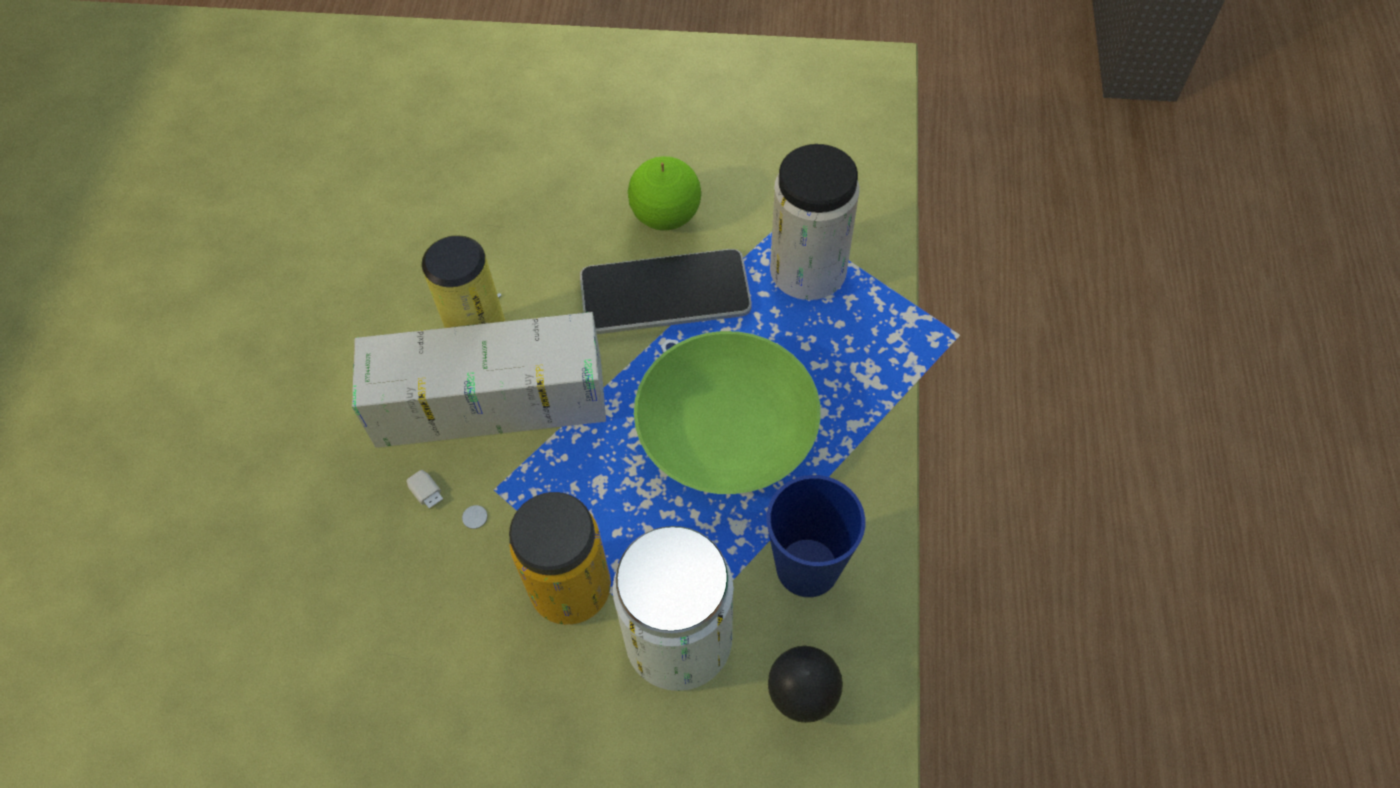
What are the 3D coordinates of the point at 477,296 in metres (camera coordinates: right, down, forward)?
(-0.187, -0.082, 0.948)

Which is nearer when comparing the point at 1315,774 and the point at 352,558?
the point at 352,558

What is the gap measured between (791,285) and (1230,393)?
1.14 metres

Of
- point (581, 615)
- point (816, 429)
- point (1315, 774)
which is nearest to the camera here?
point (581, 615)

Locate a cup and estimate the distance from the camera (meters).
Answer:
(813, 532), 0.932 meters

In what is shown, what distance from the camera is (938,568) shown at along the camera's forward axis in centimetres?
172.0

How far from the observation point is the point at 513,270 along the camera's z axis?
3.584ft

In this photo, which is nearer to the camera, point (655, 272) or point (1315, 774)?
point (655, 272)

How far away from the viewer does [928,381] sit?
6.186 ft

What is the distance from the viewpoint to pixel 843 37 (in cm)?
229.4

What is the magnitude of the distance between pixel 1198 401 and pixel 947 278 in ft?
1.51

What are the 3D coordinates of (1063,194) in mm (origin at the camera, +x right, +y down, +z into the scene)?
(669, -367, 2079)

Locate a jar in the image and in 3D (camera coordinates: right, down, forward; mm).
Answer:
(675, 607), at (-17, 146, 774)

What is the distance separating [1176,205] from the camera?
2.06m

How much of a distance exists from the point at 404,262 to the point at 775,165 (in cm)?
38.3

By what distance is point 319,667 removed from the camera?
900mm

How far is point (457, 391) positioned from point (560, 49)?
48.6 centimetres

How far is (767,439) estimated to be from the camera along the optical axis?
990 millimetres

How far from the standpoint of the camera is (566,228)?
1117 mm
